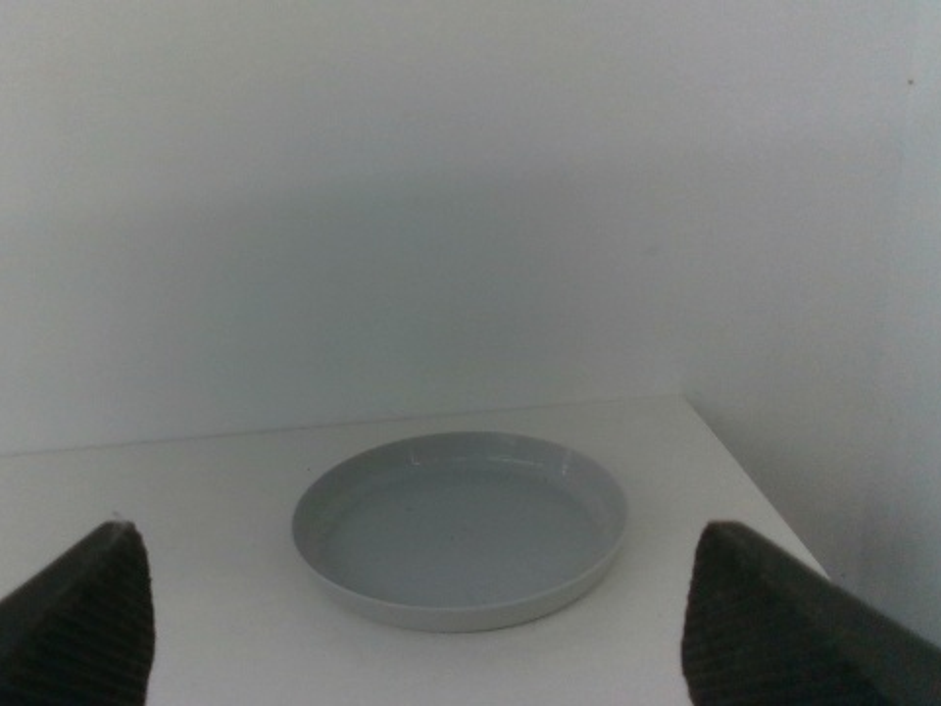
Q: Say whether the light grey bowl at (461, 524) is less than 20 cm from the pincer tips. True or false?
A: False
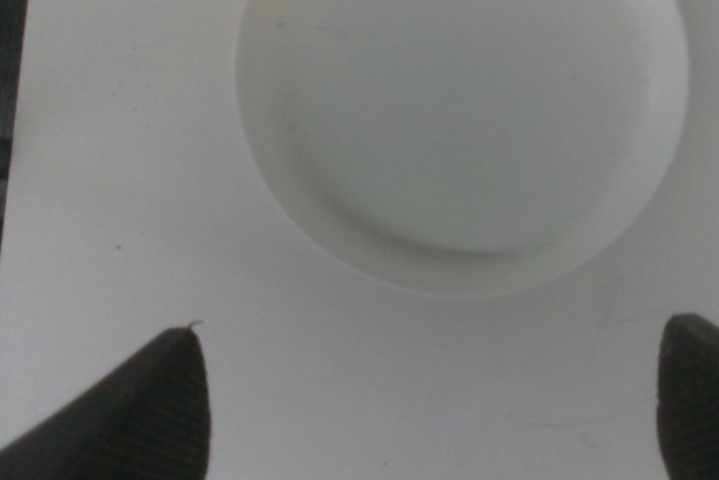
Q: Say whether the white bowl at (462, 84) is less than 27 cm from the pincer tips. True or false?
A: True
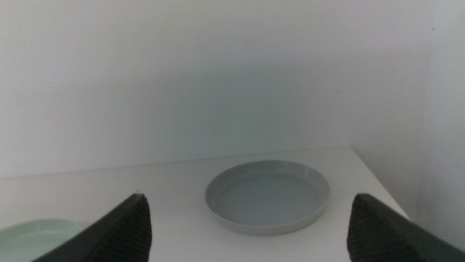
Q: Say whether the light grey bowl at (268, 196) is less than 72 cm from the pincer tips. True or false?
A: True
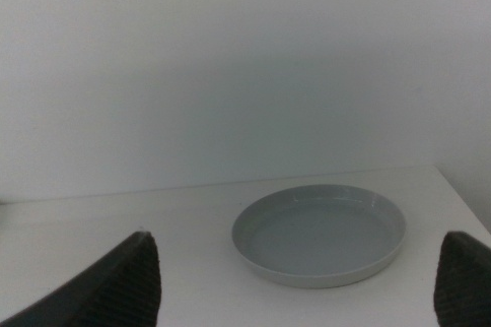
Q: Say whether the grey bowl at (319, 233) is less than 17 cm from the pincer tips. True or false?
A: False
